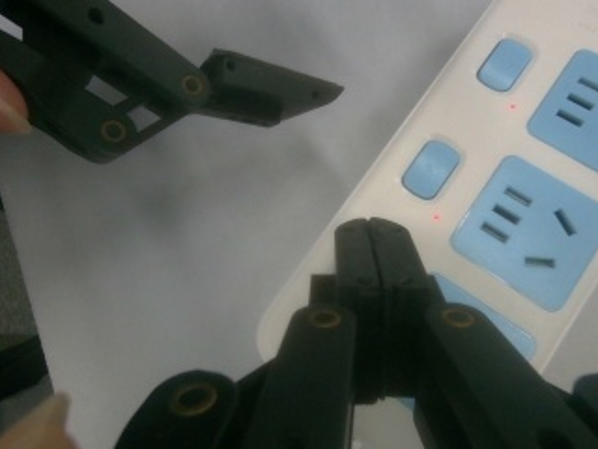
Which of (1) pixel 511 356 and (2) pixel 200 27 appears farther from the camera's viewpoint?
(2) pixel 200 27

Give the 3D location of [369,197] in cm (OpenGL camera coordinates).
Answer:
(2.1, 0.8, -12.0)

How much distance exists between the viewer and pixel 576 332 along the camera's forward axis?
0.125 metres

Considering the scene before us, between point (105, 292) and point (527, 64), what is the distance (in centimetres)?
16.7

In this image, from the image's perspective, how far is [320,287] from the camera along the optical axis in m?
0.084

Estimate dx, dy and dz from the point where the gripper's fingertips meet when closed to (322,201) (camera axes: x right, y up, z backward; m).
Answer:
(-0.009, 0.015, -0.041)

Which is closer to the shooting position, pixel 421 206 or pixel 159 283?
pixel 421 206

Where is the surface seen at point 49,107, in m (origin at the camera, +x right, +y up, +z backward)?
(-0.052, 0.025, -0.090)

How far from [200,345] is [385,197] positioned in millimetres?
85

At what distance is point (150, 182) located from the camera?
167mm

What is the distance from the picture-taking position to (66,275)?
0.165m

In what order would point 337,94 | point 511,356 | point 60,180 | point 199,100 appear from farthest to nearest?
point 60,180 > point 337,94 > point 199,100 > point 511,356

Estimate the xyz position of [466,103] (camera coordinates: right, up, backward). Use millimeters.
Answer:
(51, 37, -121)

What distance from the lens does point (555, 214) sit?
107mm

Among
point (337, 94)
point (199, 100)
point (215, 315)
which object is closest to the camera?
point (199, 100)

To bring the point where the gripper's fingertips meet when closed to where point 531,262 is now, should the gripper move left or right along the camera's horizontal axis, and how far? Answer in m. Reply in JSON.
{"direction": "right", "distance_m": 0.045}

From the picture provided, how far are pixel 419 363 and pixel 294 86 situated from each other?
0.086 meters

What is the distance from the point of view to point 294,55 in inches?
6.70

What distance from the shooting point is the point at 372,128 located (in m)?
0.156

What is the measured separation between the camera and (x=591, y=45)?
117 mm

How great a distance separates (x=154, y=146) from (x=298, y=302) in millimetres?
101

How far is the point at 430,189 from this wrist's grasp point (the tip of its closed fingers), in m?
0.027

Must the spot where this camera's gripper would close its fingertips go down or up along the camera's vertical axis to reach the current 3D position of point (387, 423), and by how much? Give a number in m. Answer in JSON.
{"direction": "down", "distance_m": 0.036}

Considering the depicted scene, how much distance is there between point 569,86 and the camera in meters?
0.115

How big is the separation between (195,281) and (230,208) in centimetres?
3.0

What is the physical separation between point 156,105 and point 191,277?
6.8 cm

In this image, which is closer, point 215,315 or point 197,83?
point 197,83
